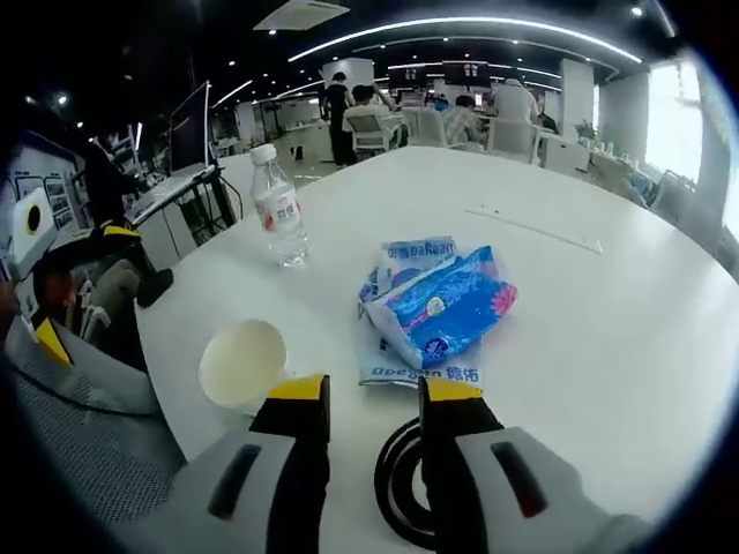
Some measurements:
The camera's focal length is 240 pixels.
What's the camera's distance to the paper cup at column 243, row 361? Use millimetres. about 138 millimetres
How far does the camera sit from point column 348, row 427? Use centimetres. about 16.8 centimetres
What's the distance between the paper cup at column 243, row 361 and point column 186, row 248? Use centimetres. about 186.8 centimetres
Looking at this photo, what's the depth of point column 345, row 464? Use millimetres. about 142 millimetres
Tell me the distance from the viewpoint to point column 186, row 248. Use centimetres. about 143.5 centimetres
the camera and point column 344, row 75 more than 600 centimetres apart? no
